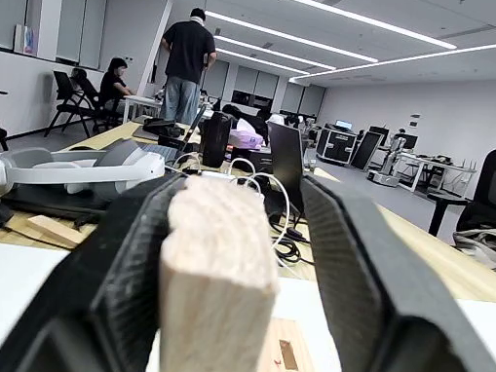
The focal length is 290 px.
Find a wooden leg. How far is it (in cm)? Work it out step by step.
Position in the image: (218, 292)
Edge pixels: (159, 288), (278, 289)
Apparent size = √((278 - 159)² + (289 - 288)²) = 119 px
Actual size ≈ 2.5 cm
Distance from the camera = focal length · actual size / apparent size = 290 · 2.5 / 119 = 6.1 cm
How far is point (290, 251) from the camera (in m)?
0.530
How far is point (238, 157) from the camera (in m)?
1.219
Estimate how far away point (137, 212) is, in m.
0.068
